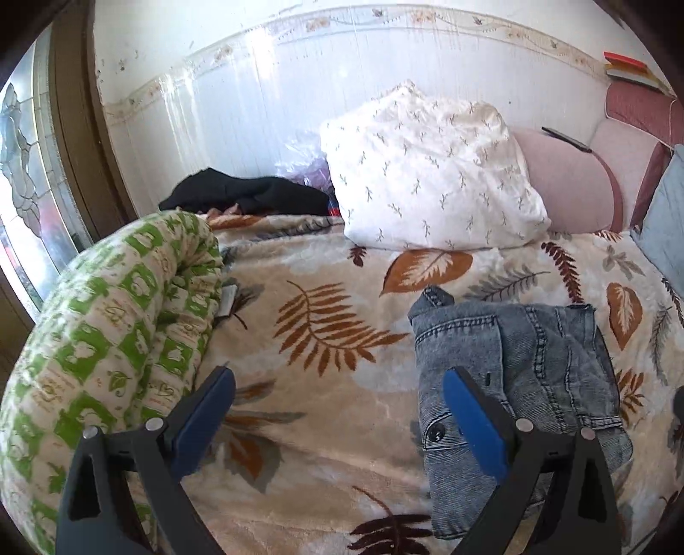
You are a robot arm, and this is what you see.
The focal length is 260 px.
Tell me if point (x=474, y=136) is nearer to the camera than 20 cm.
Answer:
no
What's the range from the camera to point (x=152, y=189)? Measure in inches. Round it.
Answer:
31 in
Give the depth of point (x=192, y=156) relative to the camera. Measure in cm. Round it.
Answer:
71 cm
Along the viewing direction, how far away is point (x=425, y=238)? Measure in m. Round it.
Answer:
0.38 m
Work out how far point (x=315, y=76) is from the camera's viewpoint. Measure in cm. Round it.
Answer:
54 cm
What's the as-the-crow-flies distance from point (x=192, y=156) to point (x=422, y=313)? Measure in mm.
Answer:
884 mm
